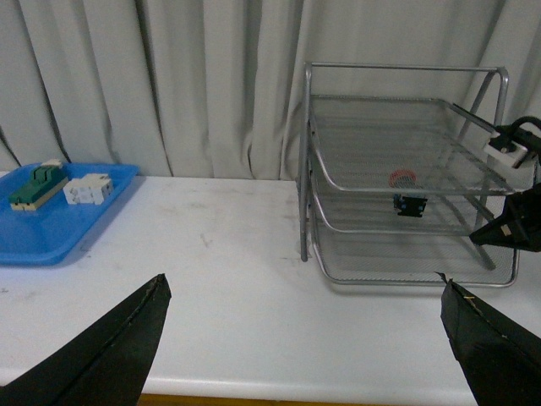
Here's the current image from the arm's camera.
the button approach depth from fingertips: 36.0 centimeters
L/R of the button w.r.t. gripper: right
